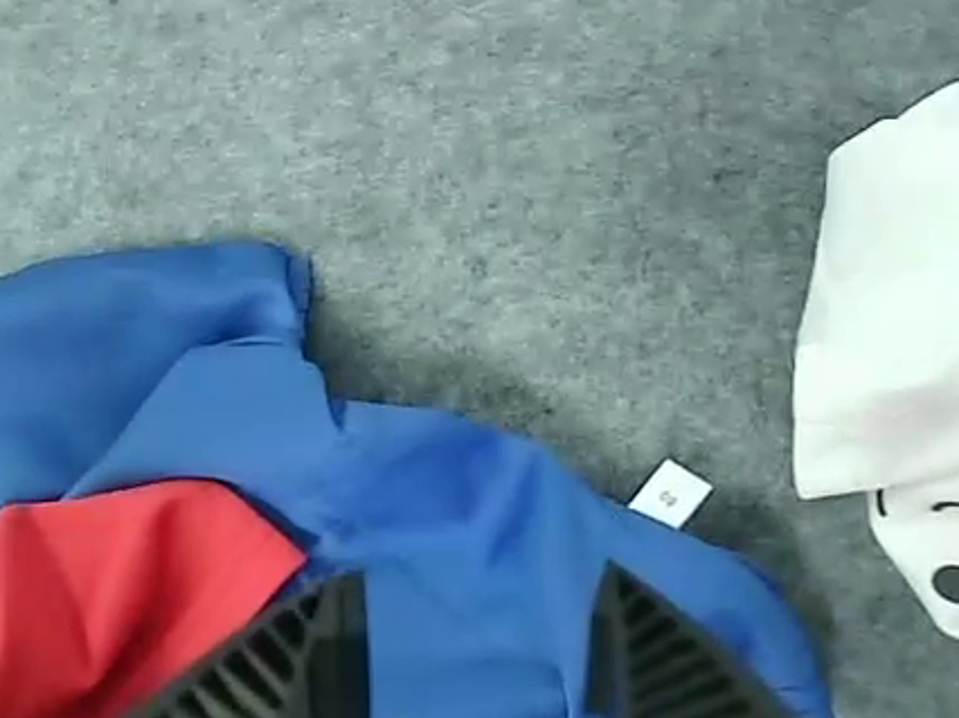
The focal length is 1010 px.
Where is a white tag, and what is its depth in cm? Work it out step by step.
Pixel: (671, 491)
Endpoints: (648, 478), (692, 513)
Size in pixels = √((692 - 648)² + (513 - 478)²) = 56 px
True size ≈ 1.5 cm
Depth = focal length · true size / size in pixels = 1010 · 1.5 / 56 = 27.1 cm
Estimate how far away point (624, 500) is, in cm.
28.2
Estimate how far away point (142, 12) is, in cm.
31.9
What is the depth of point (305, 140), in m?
0.306
